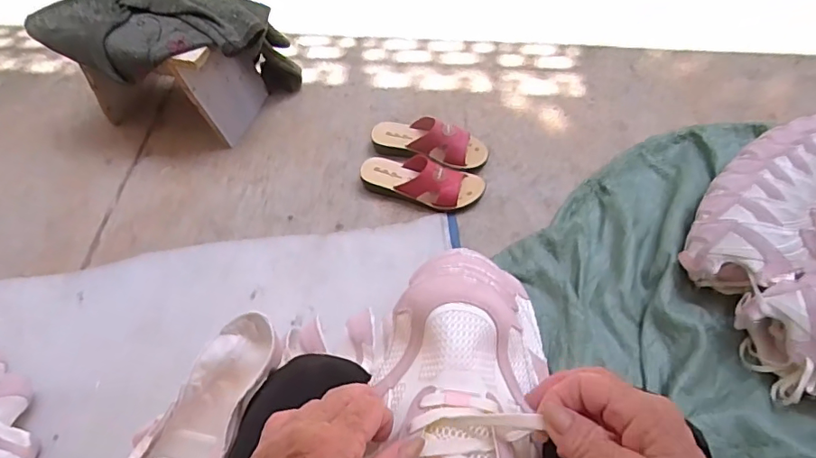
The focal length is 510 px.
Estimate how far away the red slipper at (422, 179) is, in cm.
95.1
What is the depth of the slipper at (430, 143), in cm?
100.6
